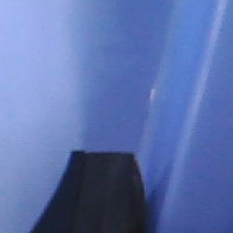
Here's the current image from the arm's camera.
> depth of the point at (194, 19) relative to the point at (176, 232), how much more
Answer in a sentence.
The camera's distance to the point at (194, 19) is greater than its distance to the point at (176, 232) by 2.4 cm.
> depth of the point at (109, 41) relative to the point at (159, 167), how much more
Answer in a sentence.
The camera's distance to the point at (109, 41) is greater than its distance to the point at (159, 167) by 4.5 cm.
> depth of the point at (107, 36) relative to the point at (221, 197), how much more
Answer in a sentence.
The camera's distance to the point at (107, 36) is greater than its distance to the point at (221, 197) by 5.7 cm.
